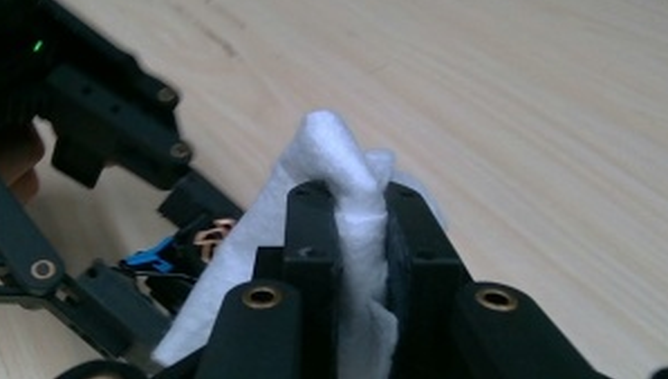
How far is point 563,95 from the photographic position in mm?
303

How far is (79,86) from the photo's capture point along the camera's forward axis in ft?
0.482

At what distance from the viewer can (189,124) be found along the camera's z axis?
10.67 inches

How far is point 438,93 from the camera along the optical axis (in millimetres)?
300

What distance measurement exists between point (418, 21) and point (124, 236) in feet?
0.846

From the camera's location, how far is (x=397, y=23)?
1.175ft

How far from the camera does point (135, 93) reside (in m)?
0.161

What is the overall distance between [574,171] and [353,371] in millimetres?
213

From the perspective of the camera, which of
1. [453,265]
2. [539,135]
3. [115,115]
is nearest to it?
[453,265]

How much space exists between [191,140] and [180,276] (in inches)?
4.98

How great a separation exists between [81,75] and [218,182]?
0.329 ft

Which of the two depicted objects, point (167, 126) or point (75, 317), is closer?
point (75, 317)

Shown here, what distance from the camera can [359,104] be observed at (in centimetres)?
29.0

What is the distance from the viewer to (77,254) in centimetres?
20.8

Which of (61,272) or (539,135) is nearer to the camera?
(61,272)

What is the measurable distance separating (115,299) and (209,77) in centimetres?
20.9

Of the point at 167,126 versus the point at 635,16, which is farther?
the point at 635,16

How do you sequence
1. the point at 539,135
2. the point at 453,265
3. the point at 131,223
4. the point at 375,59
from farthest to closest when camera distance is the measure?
the point at 375,59 → the point at 539,135 → the point at 131,223 → the point at 453,265

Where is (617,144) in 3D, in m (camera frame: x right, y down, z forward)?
(0.153, -0.024, 0.274)

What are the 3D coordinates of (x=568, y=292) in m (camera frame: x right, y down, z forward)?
(0.096, 0.042, 0.207)

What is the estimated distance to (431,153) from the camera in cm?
26.2

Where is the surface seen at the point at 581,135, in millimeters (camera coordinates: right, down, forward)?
(136, -30, 277)

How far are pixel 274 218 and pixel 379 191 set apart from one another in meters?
0.022
